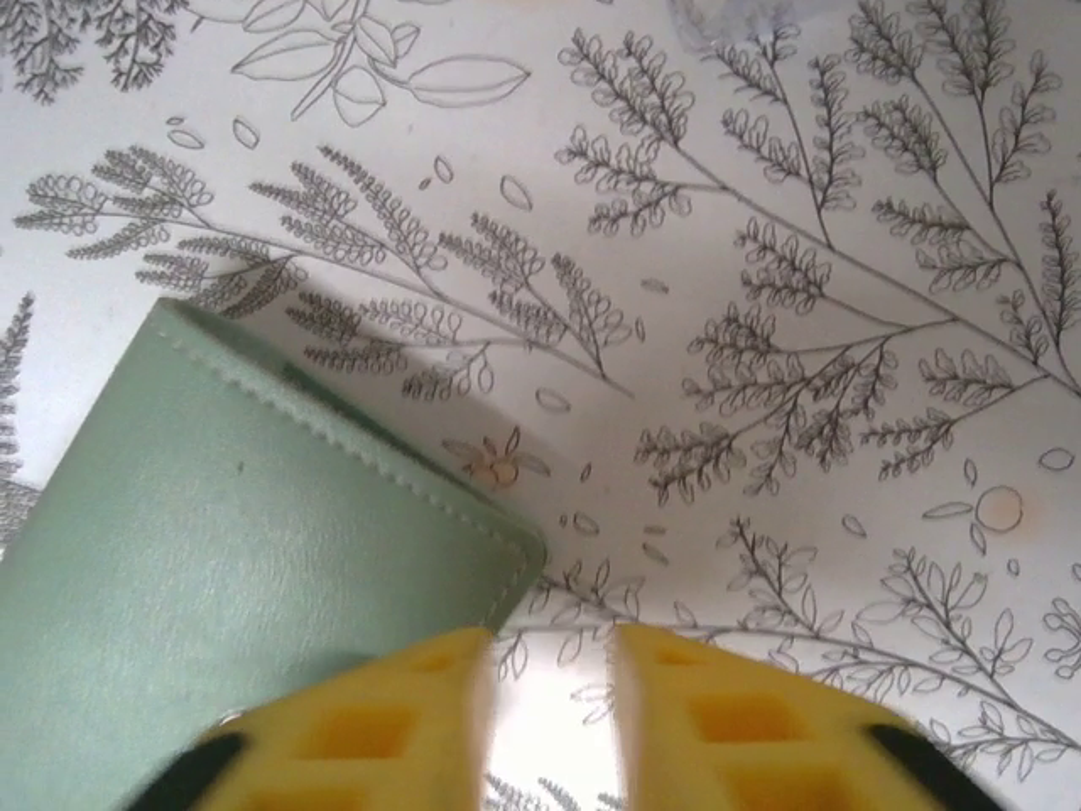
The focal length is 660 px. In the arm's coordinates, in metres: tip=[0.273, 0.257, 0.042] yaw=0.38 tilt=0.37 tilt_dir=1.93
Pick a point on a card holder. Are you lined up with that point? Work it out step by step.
Card holder: at (233, 539)
Spot straight below the gripper: (550, 586)
Offset right in the image ~ -0.048 m
Offset up in the image ~ 0.016 m
Image right, in the arm's axes = (cos(yaw), sin(yaw)) = (cos(0.38), sin(0.38)) = (0.929, 0.371)
Image up, in the arm's axes = (-sin(yaw), cos(yaw)) = (-0.371, 0.929)
Move = offset right * image right + offset up * image up = -0.048 * (0.929, 0.371) + 0.016 * (-0.371, 0.929) = (-0.051, -0.003) m
Goal = tip + move = (0.273, 0.257) + (-0.051, -0.003) = (0.222, 0.254) m
Distance to move = sqrt((-0.051)**2 + (-0.003)**2) = 0.051 m
Lined up (within 0.02 m)? 0.051 >= 0.02, so no
